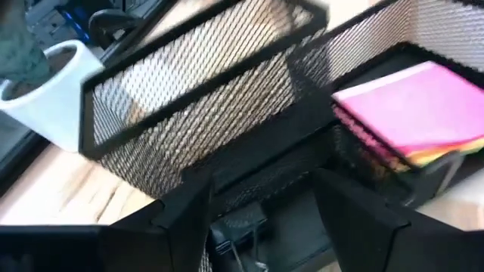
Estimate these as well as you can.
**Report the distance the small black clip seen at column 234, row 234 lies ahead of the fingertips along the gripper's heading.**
Around 1.8 centimetres to go.

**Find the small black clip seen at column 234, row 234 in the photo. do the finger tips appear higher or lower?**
In the photo, the finger tips appear higher than the small black clip seen at column 234, row 234.

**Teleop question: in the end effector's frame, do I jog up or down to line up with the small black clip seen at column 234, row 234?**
It's down.

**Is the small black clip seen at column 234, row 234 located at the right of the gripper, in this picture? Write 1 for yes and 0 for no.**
0

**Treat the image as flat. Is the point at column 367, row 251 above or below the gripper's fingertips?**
In the image, the point at column 367, row 251 is below the gripper's fingertips.

